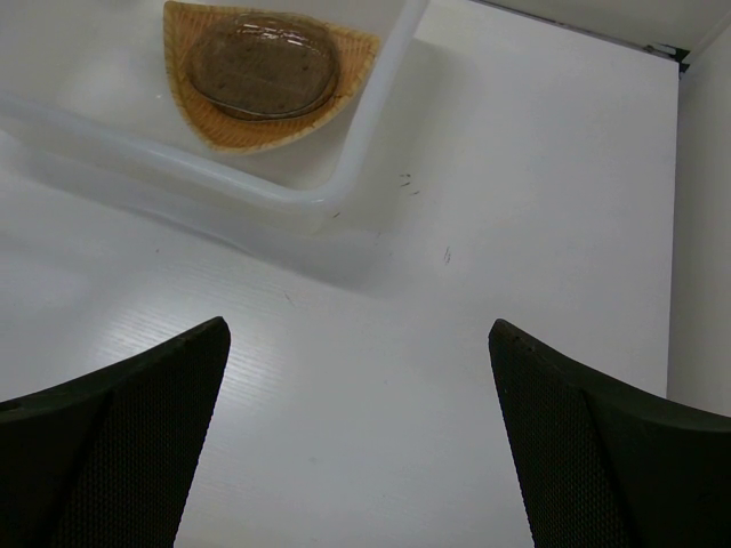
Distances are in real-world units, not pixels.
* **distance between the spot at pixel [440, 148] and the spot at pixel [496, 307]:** 0.184 m
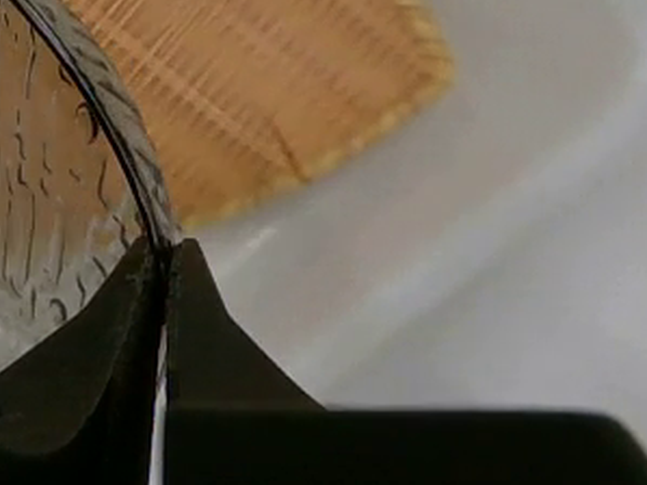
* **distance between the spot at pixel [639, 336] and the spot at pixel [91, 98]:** 0.379 m
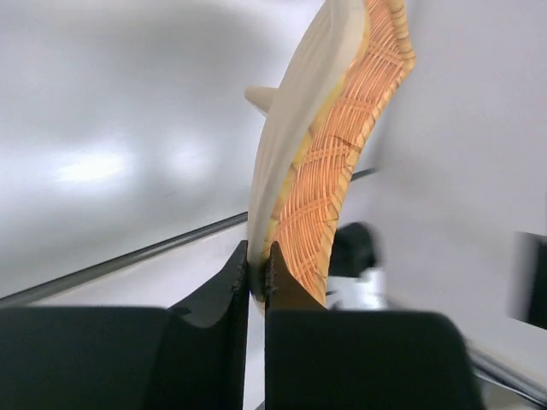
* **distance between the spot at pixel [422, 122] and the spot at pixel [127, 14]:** 0.558 m
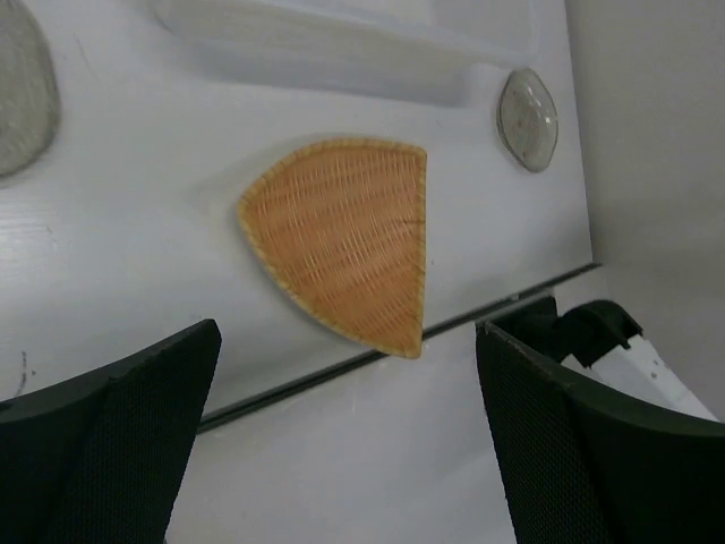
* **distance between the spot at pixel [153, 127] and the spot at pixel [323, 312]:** 0.208 m
